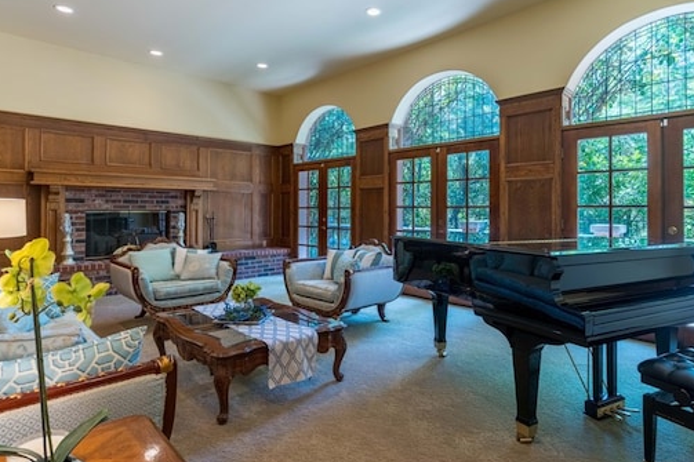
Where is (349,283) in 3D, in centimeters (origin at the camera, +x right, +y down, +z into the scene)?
(4, 51, 414)

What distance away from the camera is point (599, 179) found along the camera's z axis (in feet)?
14.0

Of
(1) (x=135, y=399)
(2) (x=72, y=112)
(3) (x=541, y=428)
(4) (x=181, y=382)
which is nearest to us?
(1) (x=135, y=399)

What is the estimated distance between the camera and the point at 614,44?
423cm

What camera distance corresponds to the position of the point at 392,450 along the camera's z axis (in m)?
2.25

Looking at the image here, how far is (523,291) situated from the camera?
7.17 ft

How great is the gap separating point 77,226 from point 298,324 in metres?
5.02

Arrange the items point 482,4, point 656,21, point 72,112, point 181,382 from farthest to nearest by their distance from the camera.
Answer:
point 72,112
point 482,4
point 656,21
point 181,382

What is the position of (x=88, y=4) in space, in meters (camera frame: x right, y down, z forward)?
(-2.93, -2.58, 4.92)

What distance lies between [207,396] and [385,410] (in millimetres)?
1185

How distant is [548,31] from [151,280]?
17.1ft

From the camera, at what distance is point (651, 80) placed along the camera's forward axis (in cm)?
397

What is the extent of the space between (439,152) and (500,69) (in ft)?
4.21

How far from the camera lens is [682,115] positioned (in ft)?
12.1

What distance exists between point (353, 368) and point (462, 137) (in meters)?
3.59

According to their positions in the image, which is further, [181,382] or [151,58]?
[151,58]

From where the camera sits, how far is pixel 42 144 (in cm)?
623

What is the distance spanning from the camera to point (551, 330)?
2.04 m

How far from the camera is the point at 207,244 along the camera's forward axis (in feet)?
25.8

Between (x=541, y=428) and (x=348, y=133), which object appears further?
(x=348, y=133)

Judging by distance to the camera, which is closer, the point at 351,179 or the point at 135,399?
the point at 135,399

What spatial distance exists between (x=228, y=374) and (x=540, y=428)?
1.84 m

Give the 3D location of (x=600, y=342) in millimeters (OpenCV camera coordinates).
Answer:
(1203, 528, 1959)
